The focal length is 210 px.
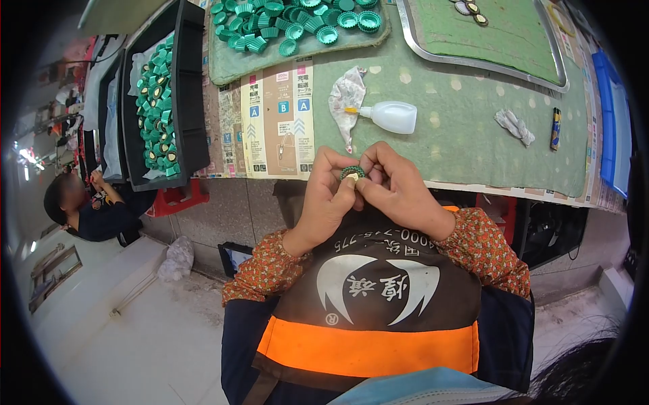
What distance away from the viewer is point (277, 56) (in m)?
0.279

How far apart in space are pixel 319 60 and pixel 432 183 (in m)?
0.264

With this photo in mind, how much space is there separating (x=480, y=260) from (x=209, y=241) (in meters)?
1.897

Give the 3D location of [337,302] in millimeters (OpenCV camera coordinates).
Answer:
(13, 119, 229)

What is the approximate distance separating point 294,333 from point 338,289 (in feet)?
0.261

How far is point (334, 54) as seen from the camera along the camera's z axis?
10.32 inches

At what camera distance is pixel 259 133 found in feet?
1.122

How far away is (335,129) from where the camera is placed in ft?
1.008

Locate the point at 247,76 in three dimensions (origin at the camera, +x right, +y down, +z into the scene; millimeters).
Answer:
(-145, -231, 310)

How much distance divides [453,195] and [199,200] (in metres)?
1.542

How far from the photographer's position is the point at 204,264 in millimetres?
1728

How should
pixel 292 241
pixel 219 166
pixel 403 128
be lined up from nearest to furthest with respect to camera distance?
1. pixel 403 128
2. pixel 292 241
3. pixel 219 166

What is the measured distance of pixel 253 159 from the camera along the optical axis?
363 millimetres

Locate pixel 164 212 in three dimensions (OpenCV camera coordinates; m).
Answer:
(-1.017, 0.058, 1.020)

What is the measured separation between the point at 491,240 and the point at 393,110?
24.4cm

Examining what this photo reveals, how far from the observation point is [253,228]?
1.416 metres

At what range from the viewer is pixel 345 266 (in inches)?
11.15

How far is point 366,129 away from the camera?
0.296 meters

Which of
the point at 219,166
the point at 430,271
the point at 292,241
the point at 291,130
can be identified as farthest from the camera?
the point at 219,166

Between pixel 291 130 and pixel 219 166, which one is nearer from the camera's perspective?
pixel 291 130

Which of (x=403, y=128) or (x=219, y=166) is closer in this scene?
(x=403, y=128)

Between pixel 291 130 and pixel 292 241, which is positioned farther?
pixel 291 130

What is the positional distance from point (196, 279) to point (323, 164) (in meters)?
1.931
